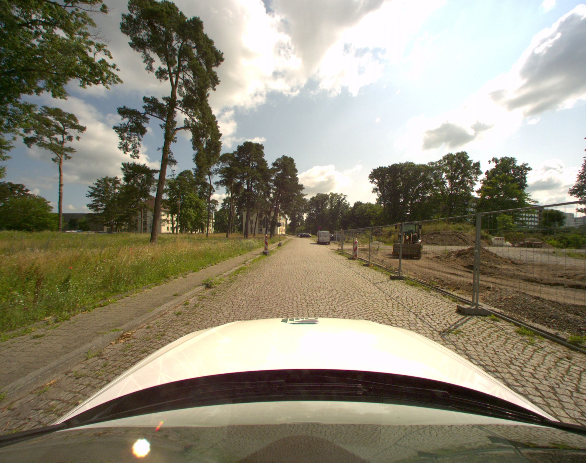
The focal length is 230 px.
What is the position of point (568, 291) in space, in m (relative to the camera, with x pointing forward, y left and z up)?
(7.44, -9.28, -1.99)

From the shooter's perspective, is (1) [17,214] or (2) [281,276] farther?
(1) [17,214]

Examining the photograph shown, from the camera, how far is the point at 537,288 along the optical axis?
7.65 meters

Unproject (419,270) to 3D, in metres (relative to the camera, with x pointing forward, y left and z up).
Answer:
(10.98, -6.22, -1.88)

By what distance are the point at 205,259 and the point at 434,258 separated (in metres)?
13.8

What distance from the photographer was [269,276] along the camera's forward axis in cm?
797

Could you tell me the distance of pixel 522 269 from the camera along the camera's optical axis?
11805 millimetres

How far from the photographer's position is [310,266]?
10.5 meters

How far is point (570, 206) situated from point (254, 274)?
7786 millimetres

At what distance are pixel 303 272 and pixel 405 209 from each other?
7653 centimetres

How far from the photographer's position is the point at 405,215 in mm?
75203

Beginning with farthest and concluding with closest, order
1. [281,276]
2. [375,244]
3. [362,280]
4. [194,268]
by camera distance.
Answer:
[375,244] > [194,268] > [281,276] > [362,280]

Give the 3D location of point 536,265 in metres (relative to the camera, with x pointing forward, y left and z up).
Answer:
(14.74, -16.25, -2.27)

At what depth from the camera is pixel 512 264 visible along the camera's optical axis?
46.9ft

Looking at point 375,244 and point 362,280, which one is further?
point 375,244

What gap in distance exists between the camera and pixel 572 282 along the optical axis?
8936mm

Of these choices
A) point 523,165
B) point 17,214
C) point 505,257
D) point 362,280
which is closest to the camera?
point 362,280

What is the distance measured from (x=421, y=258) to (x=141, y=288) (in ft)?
49.9

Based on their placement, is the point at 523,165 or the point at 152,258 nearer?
the point at 152,258

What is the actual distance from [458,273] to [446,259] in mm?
3611

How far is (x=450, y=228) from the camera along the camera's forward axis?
32.4 metres

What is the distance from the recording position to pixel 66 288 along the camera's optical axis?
193 inches

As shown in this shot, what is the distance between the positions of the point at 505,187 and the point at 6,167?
263 ft
